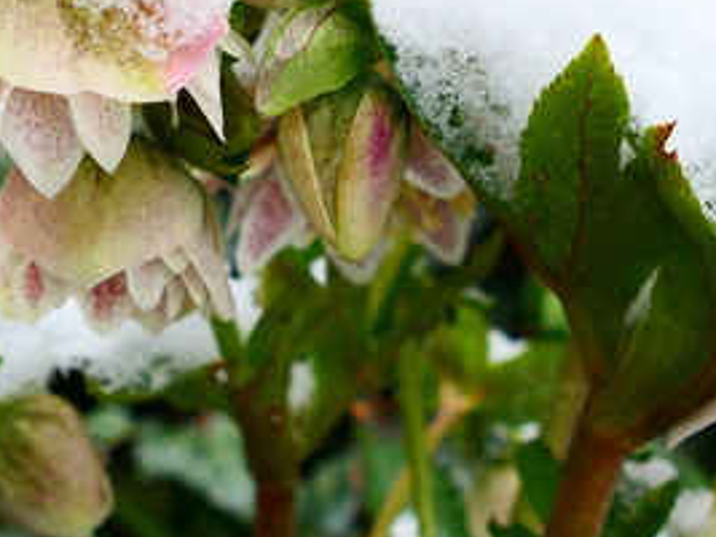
Please estimate the real-world length of the flower bud at pixel (x=347, y=162), taking its longest visible dimension.
[a] 1.3 inches
[b] 0.7 inches
[a] 1.3 inches
I'd like the distance from the camera to the green leaf at pixel (x=572, y=159).
[a] 26.7 inches
[b] 42.7 inches
[c] 16.7 inches
[d] 10.4 inches
[c] 16.7 inches
Let's figure out how wide the flower bud at pixel (x=347, y=162) is.
0.9 inches
How far is the flower bud at pixel (x=347, y=162) from where the picture was taken?
[a] 3.4 inches
[b] 5.7 inches
[c] 9.7 inches
[d] 16.5 inches
[d] 16.5 inches
depth from camera for the pink-tinged petal at pixel (x=68, y=36)
[a] 15.5 inches
[b] 31.7 inches
[c] 132.6 inches
[d] 64.9 inches
[a] 15.5 inches
